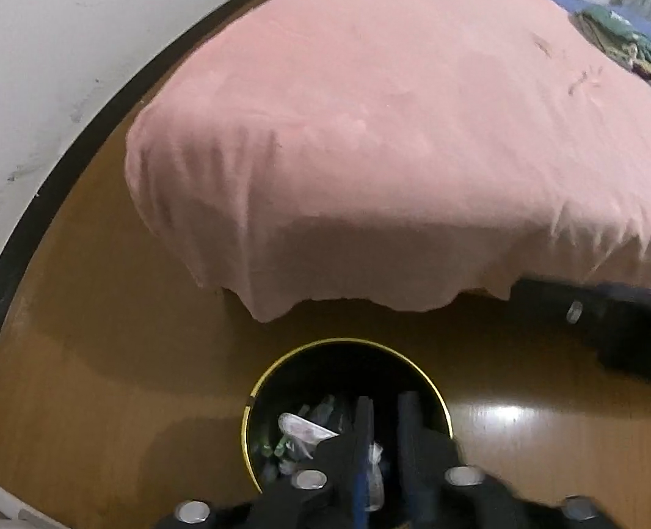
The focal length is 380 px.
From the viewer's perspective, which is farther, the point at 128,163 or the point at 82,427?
the point at 82,427

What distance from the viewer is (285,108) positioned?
0.41 m

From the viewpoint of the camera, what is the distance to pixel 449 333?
726 mm

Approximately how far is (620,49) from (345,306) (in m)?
1.63

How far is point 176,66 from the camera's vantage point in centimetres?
125.7

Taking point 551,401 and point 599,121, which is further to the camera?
point 551,401

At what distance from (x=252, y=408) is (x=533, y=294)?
340 mm

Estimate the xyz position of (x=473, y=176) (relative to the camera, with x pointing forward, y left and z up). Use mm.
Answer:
(371, -153, 98)

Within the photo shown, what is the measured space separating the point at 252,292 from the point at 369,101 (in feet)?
0.91

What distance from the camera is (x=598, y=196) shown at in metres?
0.39

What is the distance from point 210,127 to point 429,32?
1.715ft

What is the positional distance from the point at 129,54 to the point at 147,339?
959 mm

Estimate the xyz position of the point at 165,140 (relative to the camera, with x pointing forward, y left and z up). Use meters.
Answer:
(0.391, 0.187, 0.145)

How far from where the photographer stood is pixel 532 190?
36.6cm

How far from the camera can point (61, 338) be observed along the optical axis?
0.65m

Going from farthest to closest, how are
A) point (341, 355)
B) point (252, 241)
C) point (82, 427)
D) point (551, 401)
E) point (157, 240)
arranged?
point (157, 240) > point (551, 401) > point (82, 427) > point (341, 355) > point (252, 241)

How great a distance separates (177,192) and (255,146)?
0.364 feet

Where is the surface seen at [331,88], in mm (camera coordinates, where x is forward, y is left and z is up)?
(443, -1, 224)

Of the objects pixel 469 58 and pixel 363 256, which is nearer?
pixel 363 256

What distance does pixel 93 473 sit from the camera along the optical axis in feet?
1.68

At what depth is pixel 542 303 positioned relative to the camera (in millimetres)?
115

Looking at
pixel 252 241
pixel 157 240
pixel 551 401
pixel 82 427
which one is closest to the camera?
pixel 252 241

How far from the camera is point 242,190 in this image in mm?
386
